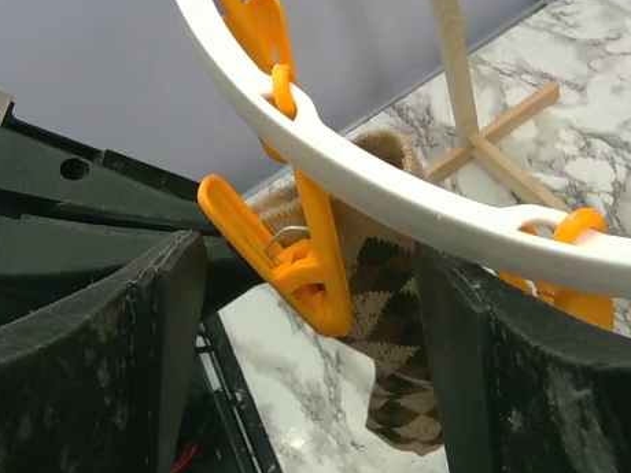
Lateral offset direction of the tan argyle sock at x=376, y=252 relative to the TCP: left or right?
Right.

